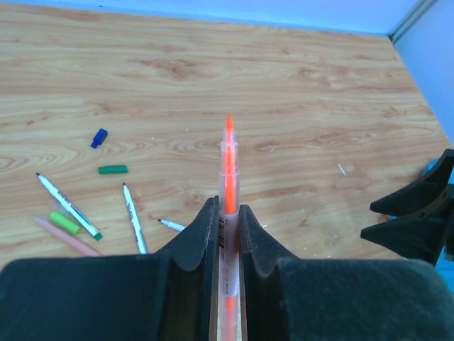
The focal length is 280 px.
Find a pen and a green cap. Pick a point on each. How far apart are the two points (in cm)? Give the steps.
Pen: pixel (55, 193), depth ≈ 39.0 cm
Green cap: pixel (62, 220), depth ≈ 37.5 cm
Offset across the image ≈ 4.0 cm
Depth offset = 39.0 − 37.5 = 1.5 cm
Straight-line distance = √(offset across the image² + depth offset²) = √(4.0² + 1.5²) = 4.3 cm
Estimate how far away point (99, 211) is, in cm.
40.4
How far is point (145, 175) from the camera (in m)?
0.45
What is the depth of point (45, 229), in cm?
37.4
